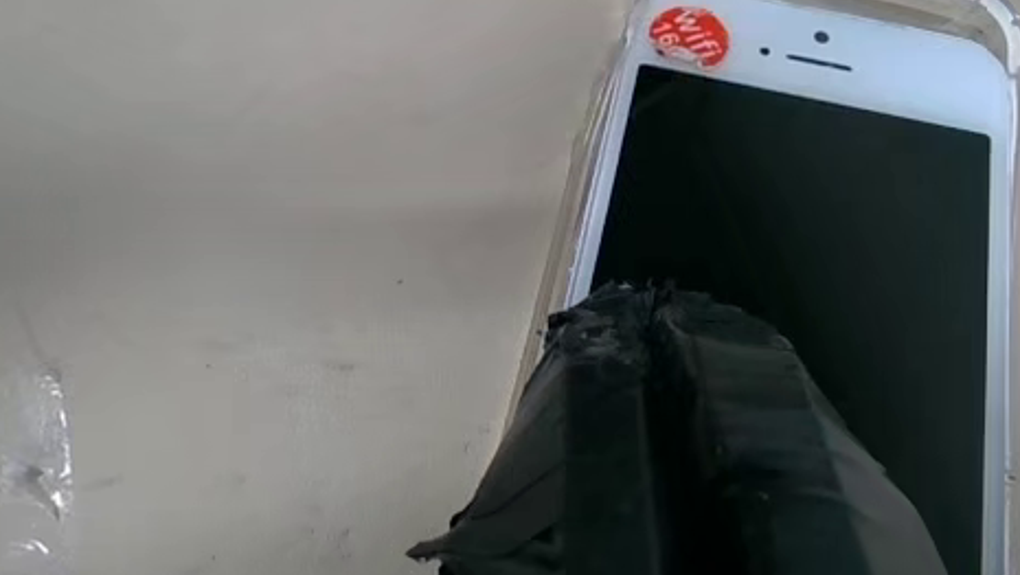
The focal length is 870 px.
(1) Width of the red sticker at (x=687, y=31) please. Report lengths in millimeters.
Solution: 11 mm
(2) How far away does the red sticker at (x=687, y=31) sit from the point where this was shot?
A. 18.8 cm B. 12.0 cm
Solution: B.
